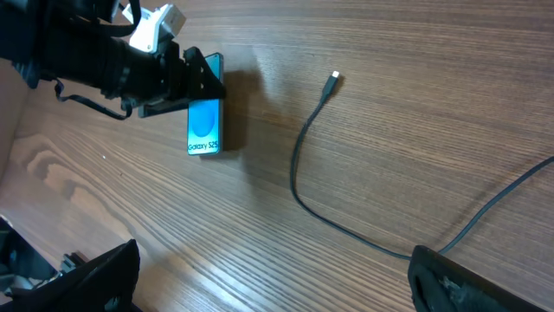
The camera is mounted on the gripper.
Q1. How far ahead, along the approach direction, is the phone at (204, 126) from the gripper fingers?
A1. 304 mm

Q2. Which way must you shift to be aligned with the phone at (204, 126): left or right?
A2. left

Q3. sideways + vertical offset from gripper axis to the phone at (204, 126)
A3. left 100 mm, then down 56 mm

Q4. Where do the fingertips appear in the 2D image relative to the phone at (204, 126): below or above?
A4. below

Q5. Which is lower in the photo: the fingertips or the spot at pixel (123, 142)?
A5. the fingertips

